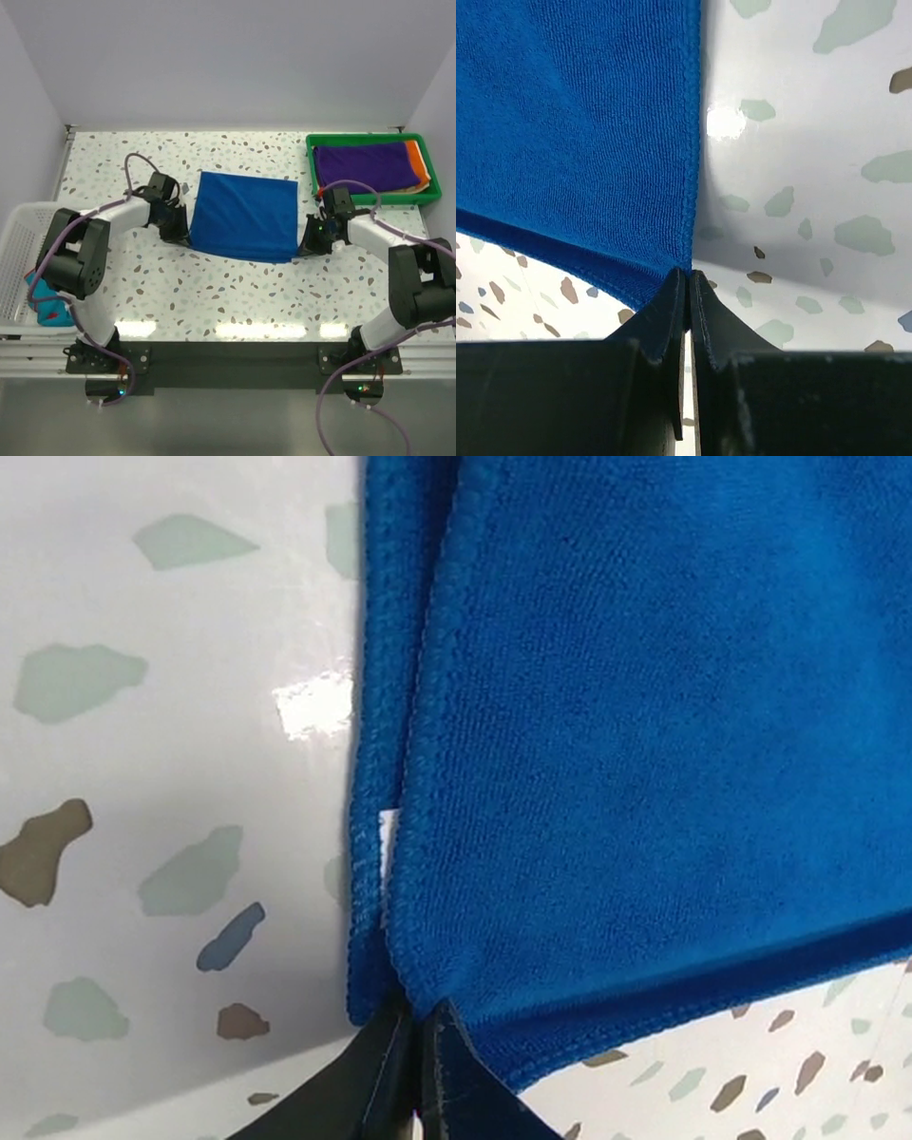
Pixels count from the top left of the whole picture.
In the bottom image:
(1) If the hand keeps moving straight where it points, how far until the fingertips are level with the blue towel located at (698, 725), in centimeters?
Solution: approximately 4.2 cm
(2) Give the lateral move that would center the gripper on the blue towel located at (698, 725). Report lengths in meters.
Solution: right: 0.059 m
